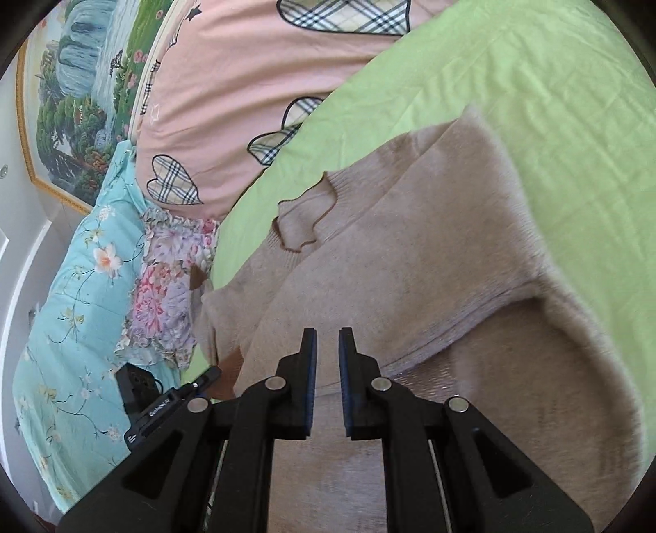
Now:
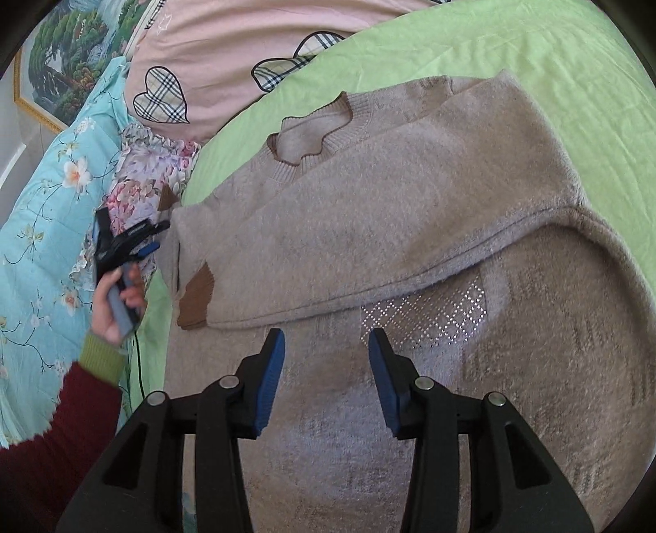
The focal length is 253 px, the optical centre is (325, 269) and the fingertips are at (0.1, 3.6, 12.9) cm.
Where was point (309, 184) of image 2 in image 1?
[305, 274]
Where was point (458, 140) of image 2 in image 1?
[426, 209]
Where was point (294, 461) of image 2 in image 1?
[317, 510]
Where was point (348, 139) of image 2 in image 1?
[335, 225]
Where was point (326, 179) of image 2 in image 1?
[319, 269]
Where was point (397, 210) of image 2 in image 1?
[376, 301]
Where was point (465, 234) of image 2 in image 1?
[427, 327]
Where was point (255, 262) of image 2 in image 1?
[273, 348]
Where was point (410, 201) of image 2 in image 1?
[386, 290]
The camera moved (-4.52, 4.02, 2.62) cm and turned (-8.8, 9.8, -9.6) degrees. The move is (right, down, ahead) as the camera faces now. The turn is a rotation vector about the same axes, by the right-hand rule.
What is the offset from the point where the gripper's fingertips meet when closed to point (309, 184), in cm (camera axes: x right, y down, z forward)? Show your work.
In image 1: (305, 274)
Lens distortion: too large to triangulate
Estimated depth ≈ 22.9 cm
Right of the camera ≈ -1.5 cm
Down from the camera ≈ -8.1 cm
From the fingertips = (right, down, depth) - fingertips = (-1.5, -8.1, 22.9) - (0.1, 3.6, 12.9) = (-1.6, -11.7, 10.0) cm
If I closed now, would that point be between the fingertips? no
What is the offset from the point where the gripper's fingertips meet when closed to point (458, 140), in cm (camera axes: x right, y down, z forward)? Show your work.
In image 1: (426, 209)
Lens distortion: too large to triangulate
Estimated depth ≈ 15.9 cm
Right of the camera ≈ 10.5 cm
Down from the camera ≈ -10.1 cm
From the fingertips = (right, down, depth) - fingertips = (10.5, -10.1, 15.9) - (0.1, 3.6, 12.9) = (10.4, -13.7, 3.0) cm
If I closed now, would that point be between the fingertips? no
